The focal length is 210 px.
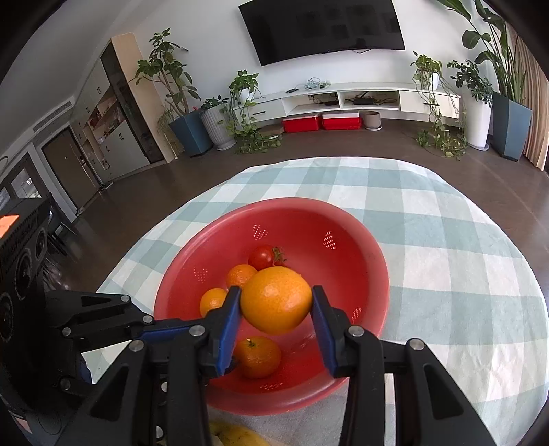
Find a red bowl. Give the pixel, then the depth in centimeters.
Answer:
(357, 247), 15.2 centimeters

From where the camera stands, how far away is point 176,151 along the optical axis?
2.59 meters

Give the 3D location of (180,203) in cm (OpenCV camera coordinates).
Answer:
(-76.1, -27.8, 156.5)

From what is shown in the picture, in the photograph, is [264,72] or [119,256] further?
[264,72]

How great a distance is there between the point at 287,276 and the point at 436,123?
1.77m

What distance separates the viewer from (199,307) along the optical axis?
18.3cm

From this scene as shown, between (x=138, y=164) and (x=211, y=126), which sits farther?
(x=138, y=164)

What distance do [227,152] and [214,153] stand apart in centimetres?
22.0

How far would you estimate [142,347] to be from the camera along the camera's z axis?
0.200ft

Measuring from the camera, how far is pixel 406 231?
0.21 metres

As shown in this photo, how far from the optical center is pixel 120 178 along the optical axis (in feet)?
11.67

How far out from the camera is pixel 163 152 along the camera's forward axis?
250.2 centimetres

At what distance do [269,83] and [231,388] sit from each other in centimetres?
224.5

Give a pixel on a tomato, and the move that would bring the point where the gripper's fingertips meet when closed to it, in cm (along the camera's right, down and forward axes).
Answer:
(261, 257), offset (-1.4, -1.7, 7.8)

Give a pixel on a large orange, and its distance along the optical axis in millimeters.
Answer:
(276, 300), 98 millimeters

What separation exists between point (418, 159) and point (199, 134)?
2.17 metres

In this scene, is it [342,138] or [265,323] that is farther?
[342,138]

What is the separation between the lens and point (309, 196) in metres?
0.30

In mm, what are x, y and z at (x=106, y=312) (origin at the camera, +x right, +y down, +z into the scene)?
(-113, 50, 101)

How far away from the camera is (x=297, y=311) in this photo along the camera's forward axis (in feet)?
0.32
